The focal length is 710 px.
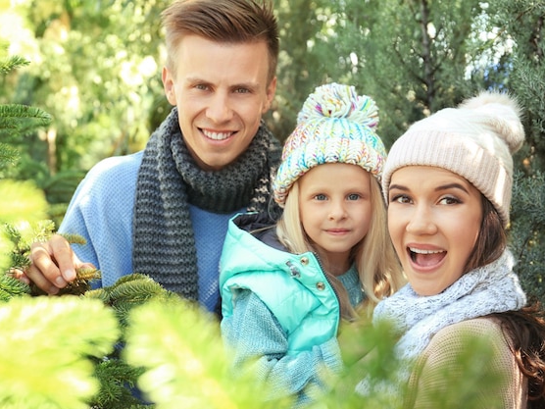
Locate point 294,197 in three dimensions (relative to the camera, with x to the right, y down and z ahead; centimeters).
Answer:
(8, -3, 264)

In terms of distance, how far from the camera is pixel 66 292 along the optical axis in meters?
1.74

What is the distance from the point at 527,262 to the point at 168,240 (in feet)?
4.58

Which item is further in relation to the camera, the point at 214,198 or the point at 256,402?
the point at 214,198

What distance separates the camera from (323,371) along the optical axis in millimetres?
657

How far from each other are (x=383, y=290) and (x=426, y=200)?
0.86 meters

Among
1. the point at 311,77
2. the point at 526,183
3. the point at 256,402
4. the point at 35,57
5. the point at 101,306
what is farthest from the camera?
the point at 35,57

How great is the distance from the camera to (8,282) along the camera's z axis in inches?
53.5

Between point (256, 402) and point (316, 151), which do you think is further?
point (316, 151)

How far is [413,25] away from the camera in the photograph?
3546 mm

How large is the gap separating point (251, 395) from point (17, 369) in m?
0.18

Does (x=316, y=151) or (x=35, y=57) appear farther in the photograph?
(x=35, y=57)

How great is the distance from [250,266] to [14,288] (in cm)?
119

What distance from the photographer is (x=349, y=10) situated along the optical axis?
4187 millimetres

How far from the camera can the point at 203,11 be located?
2.86m

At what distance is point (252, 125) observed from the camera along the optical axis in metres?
2.93

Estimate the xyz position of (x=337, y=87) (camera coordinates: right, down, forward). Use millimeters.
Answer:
(256, -459, 2779)

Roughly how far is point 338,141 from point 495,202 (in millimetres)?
731

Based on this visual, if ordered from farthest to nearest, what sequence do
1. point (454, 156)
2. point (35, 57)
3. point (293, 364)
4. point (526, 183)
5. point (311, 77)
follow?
point (35, 57) > point (311, 77) > point (526, 183) > point (293, 364) > point (454, 156)

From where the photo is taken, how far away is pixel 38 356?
0.57 meters

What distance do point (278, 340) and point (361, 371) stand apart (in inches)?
70.2

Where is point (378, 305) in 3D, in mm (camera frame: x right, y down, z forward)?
(331, 314, 2201)

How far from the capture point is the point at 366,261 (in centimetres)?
271
